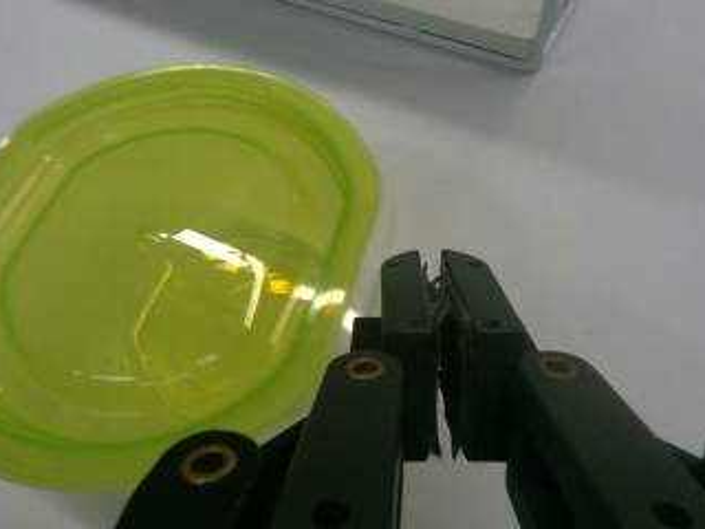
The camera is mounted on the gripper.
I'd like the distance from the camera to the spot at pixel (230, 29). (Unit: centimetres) About 24.0 centimetres.
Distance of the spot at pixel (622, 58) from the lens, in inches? About 7.6 inches.
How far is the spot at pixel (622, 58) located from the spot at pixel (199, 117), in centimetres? About 17.9 centimetres.
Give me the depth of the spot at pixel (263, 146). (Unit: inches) About 7.7 inches.
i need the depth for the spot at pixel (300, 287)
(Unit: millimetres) About 168 millimetres.
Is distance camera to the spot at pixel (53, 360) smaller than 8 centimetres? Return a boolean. False
